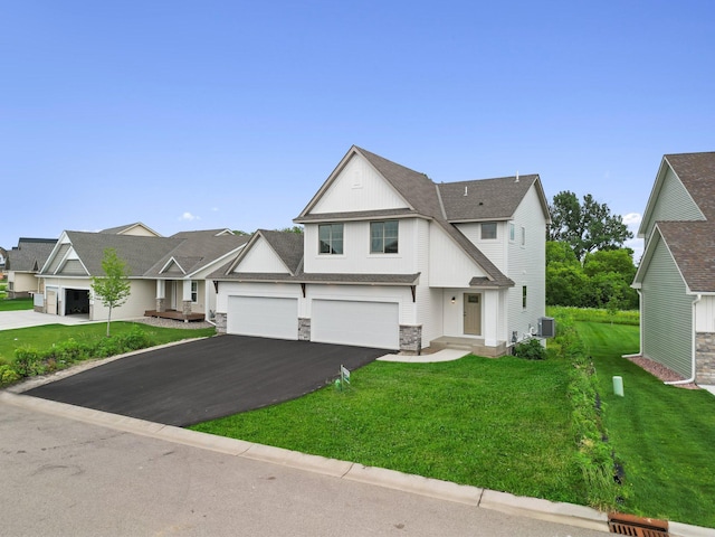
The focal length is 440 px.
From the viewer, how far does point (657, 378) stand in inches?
559

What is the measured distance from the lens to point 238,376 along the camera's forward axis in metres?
13.6

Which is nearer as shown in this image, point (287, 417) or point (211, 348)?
point (287, 417)

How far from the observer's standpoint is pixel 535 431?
847 cm

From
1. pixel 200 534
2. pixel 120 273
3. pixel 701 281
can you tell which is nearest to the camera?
pixel 200 534

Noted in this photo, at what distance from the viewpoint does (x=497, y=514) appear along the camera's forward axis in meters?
5.73

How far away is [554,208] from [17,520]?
72794 millimetres

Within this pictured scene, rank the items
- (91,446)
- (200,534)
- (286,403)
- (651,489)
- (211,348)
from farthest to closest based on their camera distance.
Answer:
(211,348) → (286,403) → (91,446) → (651,489) → (200,534)

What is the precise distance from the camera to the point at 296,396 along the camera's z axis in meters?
11.3

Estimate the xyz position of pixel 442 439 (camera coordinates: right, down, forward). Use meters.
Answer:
(1.59, 3.17, 8.15)

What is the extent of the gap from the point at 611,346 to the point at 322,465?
2024 centimetres

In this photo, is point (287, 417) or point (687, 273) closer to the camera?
point (287, 417)

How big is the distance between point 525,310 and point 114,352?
59.3 feet

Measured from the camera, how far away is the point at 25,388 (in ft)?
41.7

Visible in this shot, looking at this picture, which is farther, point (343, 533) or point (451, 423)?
point (451, 423)

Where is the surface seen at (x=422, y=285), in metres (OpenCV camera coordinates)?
(2.66, 0.71, 17.86)

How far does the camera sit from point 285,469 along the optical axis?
23.6 feet

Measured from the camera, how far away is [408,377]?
13.1m

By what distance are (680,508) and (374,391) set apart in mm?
6963

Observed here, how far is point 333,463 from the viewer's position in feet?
23.9

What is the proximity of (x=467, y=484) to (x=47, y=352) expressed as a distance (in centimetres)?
1501

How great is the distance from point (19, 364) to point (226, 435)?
31.7 ft

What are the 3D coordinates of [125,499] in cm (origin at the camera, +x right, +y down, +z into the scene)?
(-324, 322, 612)
